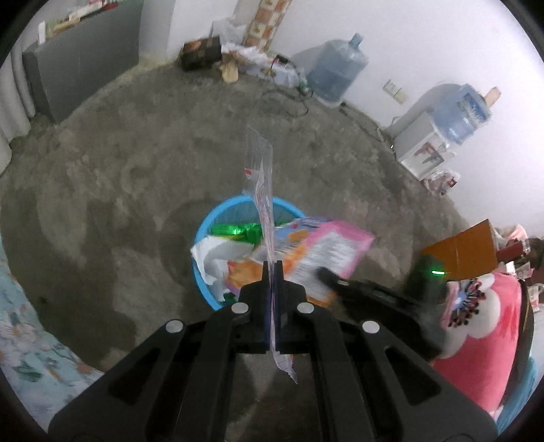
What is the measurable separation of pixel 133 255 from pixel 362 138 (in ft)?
3.952

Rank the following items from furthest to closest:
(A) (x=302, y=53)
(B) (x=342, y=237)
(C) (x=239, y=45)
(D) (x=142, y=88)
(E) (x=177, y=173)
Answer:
(A) (x=302, y=53) → (C) (x=239, y=45) → (D) (x=142, y=88) → (E) (x=177, y=173) → (B) (x=342, y=237)

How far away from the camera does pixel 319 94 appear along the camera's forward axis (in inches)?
41.29

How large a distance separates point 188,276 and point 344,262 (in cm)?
38.8

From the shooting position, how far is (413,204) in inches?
40.11

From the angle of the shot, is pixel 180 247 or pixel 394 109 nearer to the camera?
pixel 180 247

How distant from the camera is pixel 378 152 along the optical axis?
108.0 cm

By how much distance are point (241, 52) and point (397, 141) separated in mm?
1135

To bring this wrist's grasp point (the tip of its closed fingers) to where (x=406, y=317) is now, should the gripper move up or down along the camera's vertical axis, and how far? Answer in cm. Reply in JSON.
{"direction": "down", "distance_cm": 5.9}

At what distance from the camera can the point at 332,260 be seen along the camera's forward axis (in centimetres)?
27.1

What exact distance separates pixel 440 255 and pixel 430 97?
988 mm

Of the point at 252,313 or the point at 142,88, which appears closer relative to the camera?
the point at 252,313

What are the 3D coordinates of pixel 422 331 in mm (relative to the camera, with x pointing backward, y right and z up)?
(-139, 143, -110)

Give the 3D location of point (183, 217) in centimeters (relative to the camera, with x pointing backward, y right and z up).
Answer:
(-53.7, -24.7, -0.1)

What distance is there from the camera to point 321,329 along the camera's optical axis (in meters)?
0.067

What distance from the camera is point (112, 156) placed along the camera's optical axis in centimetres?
51.0

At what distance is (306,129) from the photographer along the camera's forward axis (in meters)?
0.888

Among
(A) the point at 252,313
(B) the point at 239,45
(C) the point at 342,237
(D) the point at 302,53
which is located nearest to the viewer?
(A) the point at 252,313

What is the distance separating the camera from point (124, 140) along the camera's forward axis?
1.797 feet

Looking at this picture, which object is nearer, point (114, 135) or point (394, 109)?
point (114, 135)

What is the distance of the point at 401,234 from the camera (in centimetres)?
85.6

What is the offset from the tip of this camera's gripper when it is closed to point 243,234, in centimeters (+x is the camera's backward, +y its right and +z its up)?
(-24.6, -5.4, 0.4)

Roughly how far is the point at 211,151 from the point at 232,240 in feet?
1.391

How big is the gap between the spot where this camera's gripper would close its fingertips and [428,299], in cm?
17.5

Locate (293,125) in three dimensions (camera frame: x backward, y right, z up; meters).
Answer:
(-0.863, 0.089, 0.407)

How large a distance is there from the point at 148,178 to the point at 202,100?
427mm

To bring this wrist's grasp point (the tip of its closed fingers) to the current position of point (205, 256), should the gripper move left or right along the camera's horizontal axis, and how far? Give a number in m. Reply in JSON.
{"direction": "left", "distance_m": 0.105}
